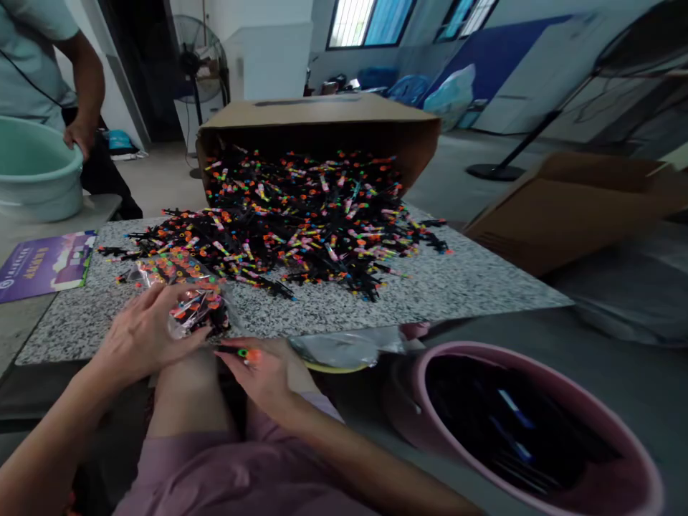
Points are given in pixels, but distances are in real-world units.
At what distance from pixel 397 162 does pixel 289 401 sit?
737 mm

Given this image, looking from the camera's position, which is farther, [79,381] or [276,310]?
[276,310]

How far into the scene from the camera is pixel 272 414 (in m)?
0.266

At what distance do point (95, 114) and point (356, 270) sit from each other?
953 millimetres

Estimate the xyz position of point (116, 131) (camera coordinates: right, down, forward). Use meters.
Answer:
(-2.474, -2.000, 1.763)

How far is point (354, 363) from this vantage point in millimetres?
648

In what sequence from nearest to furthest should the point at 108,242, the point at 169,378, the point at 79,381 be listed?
the point at 79,381 < the point at 169,378 < the point at 108,242

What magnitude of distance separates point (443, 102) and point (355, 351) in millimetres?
4539

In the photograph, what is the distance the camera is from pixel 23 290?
266 millimetres

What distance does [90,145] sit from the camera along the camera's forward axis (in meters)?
0.423

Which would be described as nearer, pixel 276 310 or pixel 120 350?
pixel 120 350

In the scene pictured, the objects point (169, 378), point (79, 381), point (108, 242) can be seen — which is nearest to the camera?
point (79, 381)

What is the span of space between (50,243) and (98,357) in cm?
71.2

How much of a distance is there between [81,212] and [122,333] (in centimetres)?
90.9

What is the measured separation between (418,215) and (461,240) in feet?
0.521

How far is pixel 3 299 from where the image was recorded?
0.236 m

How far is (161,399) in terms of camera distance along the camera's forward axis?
1.078 feet

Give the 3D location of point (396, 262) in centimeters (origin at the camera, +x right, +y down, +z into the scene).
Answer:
(11.4, 1.6, 69.9)

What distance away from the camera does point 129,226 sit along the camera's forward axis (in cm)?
53.2

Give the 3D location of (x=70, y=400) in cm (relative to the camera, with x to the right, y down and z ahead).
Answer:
(-21.8, 16.7, 11.2)

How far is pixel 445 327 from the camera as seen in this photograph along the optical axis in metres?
1.090

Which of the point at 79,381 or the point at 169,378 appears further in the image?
the point at 169,378

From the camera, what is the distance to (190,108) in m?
1.456
